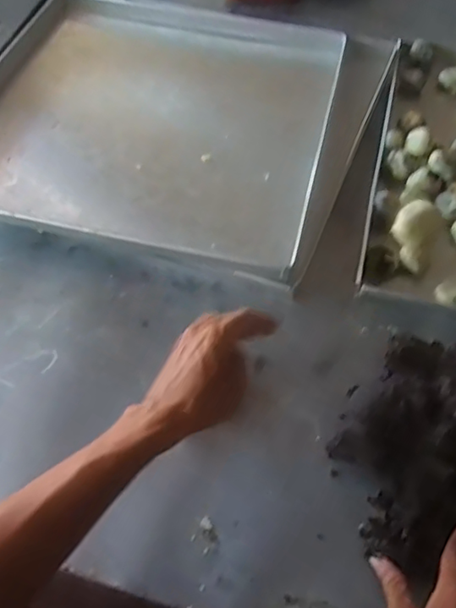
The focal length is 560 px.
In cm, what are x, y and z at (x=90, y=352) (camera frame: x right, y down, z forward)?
(-15.3, 5.2, 61.8)

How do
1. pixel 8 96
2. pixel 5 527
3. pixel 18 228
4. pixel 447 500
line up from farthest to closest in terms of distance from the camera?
pixel 8 96, pixel 18 228, pixel 447 500, pixel 5 527

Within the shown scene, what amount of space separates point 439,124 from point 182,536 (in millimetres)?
671

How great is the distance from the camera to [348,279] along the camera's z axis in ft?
2.117

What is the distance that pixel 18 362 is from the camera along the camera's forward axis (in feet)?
2.003

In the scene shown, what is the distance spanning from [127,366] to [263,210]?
0.250 meters

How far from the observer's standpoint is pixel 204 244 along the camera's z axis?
26.09 inches

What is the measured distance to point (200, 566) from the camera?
50.5 cm

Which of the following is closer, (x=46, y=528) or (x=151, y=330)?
(x=46, y=528)

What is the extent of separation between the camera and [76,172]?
2.405 ft

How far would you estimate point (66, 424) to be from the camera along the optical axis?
0.588m

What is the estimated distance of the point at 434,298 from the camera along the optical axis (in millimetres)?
636

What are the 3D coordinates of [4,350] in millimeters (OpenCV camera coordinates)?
(-249, 51, 620)

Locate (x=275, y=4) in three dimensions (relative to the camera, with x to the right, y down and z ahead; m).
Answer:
(0.086, -0.550, 1.001)

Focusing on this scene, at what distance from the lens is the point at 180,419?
43.3cm

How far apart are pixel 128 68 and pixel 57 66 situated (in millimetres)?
110

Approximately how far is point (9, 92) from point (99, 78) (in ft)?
0.444

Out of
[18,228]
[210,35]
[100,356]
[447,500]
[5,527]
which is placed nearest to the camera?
[5,527]

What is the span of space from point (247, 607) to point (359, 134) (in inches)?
22.76

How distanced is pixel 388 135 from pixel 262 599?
581mm

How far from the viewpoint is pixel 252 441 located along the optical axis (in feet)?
1.866

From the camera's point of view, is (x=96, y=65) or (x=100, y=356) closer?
(x=100, y=356)

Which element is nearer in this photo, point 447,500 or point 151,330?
point 447,500
